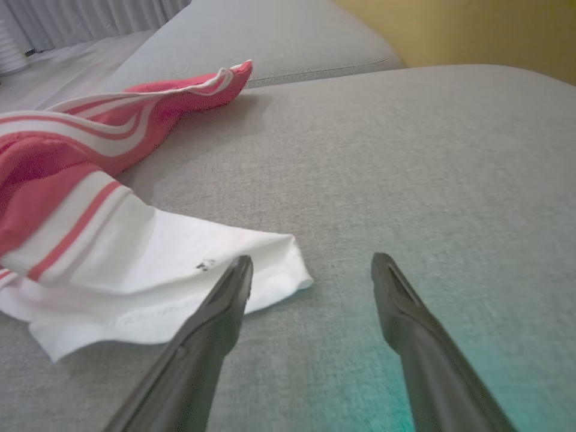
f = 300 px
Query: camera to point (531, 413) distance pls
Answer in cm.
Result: About 8.2 cm.
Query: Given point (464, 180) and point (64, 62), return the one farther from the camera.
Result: Point (64, 62), it's more distant.
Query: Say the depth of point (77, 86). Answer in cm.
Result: Estimated at 191.8 cm.
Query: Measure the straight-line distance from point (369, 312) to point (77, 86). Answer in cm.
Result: 238.2 cm or so.
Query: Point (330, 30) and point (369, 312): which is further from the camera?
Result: Looks like point (330, 30).
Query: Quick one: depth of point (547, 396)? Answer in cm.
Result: Point (547, 396) sits about 8.5 cm away.
